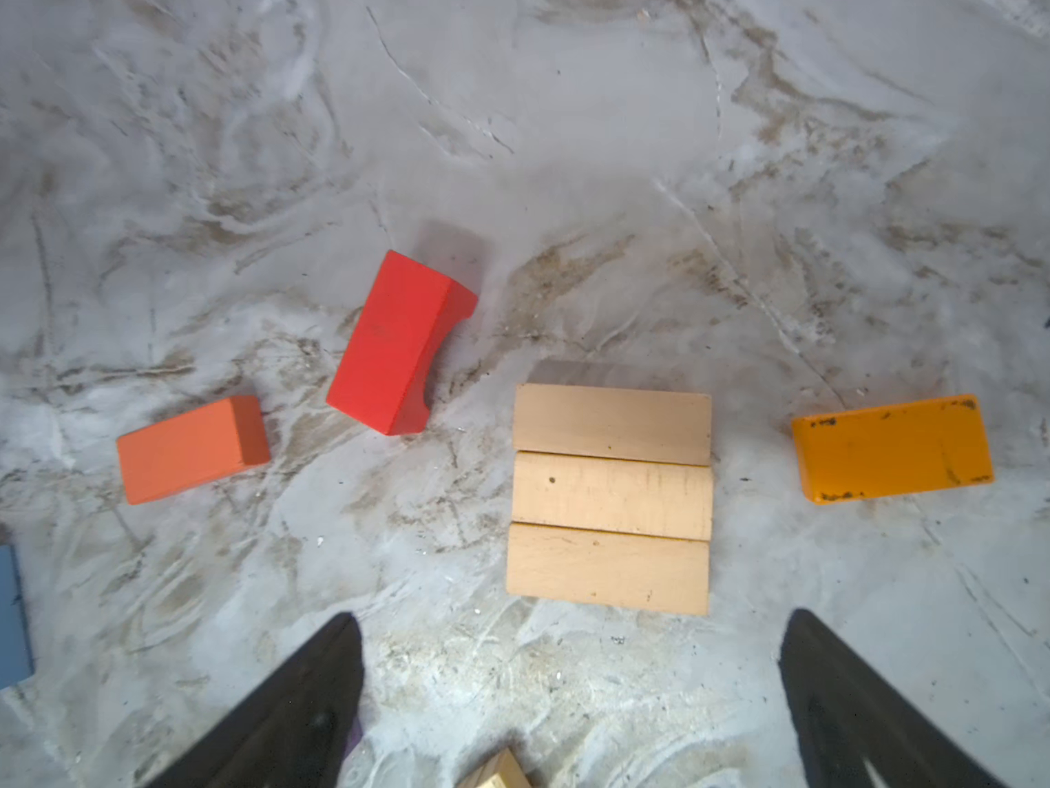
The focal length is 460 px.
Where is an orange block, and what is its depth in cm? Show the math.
Location: (195, 448)
Endpoints: (122, 472), (263, 425)
Size in pixels = sqrt((263 - 122)^2 + (472 - 425)^2) = 149 px
True size ≈ 6.4 cm
Depth = focal length * true size / size in pixels = 460 * 6.4 / 149 = 19.8 cm
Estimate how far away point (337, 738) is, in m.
0.084
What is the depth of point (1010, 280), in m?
0.171
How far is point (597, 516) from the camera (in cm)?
17.4
